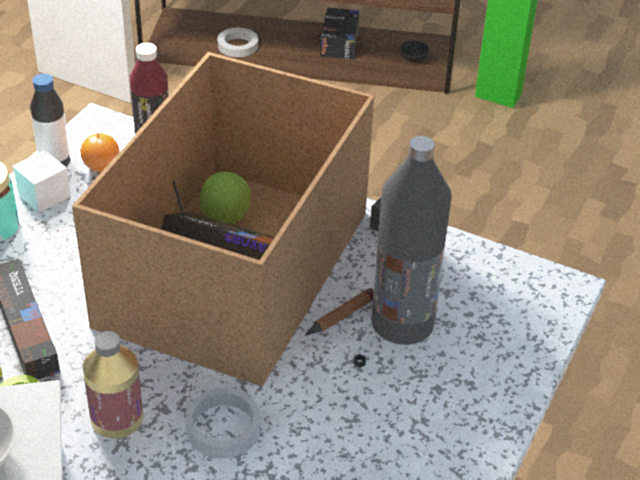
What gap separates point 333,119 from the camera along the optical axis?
5.720ft

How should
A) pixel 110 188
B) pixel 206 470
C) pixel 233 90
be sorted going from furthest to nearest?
pixel 233 90 > pixel 110 188 > pixel 206 470

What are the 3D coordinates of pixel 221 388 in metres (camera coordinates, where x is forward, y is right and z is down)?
(1.544, -0.126, 0.190)

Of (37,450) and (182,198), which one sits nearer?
(37,450)

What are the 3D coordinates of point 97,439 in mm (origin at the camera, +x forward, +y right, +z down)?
(1508, -278, 249)

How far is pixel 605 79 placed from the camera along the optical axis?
11.020 feet

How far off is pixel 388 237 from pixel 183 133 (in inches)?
15.30

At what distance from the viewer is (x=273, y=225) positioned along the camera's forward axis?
181.2cm

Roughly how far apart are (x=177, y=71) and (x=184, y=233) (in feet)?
5.803

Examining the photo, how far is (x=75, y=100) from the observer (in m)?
3.212

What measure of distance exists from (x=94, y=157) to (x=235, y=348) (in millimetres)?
473

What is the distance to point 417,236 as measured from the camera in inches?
59.42

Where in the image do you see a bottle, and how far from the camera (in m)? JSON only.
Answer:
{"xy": [112, 387], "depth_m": 1.446}

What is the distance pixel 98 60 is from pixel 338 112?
158.2 centimetres

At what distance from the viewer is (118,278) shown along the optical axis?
5.101 feet

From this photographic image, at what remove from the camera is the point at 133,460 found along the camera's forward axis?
4.873 feet

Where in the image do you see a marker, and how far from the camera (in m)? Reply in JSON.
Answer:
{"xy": [341, 312], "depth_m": 1.662}

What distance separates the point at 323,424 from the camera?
1.536m

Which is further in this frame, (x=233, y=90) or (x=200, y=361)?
(x=233, y=90)
